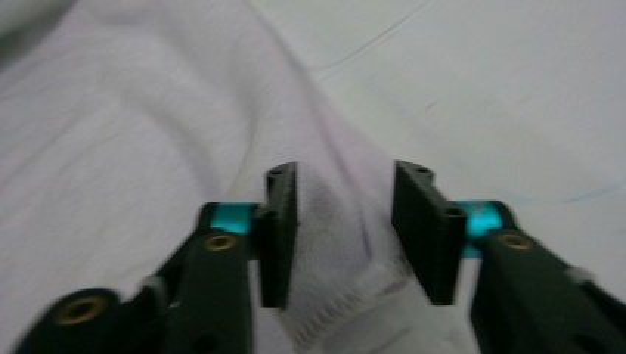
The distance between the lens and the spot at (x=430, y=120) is 15.2 cm.
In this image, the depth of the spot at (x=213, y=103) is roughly 19.8 cm.
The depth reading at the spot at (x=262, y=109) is 17.7 cm.
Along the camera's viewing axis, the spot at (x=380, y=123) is 15.9 cm out.
